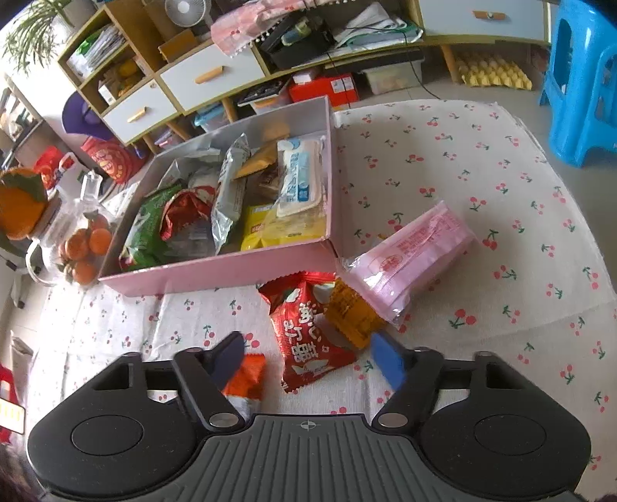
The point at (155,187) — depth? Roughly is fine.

~34 centimeters.

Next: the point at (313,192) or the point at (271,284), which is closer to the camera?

The point at (271,284).

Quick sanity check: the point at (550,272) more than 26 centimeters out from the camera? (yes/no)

No.

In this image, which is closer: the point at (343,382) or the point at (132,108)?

The point at (343,382).

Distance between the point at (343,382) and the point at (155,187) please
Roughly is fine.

~33 centimeters.

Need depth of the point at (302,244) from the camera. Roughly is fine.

~18 centimeters.

